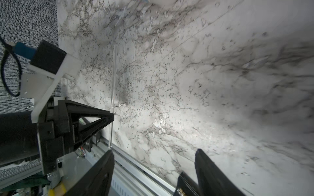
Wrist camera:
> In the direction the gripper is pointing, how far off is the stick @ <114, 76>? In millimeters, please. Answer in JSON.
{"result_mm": 206}
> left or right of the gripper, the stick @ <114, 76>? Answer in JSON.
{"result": "left"}
